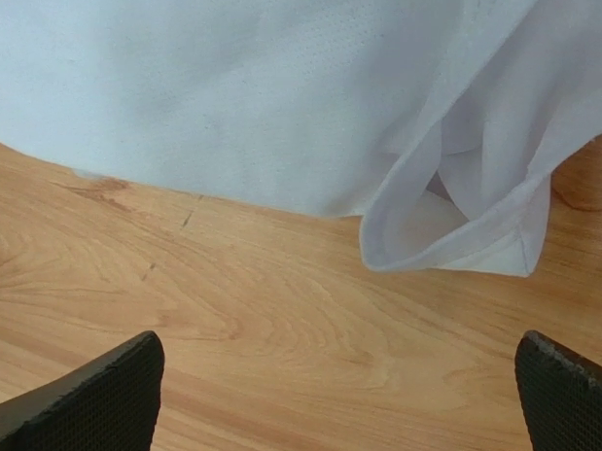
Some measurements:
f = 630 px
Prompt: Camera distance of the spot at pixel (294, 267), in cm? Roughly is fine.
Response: 22

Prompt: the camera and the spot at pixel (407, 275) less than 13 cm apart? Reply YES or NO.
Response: NO

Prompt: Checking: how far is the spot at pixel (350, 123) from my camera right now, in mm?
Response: 182

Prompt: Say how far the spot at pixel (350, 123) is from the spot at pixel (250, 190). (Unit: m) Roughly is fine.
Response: 0.04

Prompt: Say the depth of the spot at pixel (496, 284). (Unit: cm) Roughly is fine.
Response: 20

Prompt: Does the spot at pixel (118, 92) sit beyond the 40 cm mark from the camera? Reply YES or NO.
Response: NO

